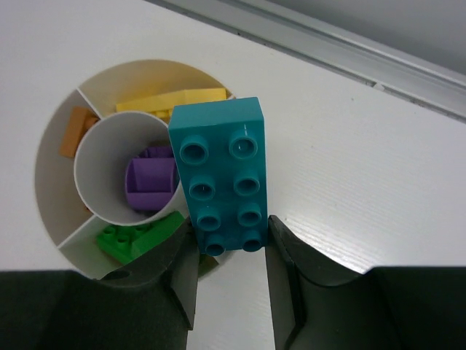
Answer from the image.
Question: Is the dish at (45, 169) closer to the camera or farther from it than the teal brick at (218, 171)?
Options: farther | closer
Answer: farther

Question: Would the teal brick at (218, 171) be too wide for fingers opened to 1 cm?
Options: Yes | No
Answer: Yes

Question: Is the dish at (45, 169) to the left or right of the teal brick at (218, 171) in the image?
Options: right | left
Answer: left

